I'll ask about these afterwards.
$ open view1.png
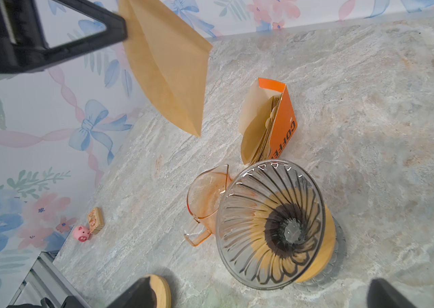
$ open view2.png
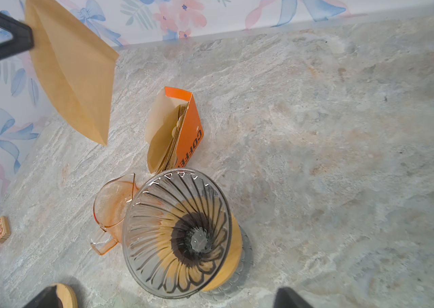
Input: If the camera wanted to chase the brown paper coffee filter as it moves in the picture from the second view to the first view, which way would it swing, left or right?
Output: right
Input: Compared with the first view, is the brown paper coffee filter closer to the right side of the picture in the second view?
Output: no
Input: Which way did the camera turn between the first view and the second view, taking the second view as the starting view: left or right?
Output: left
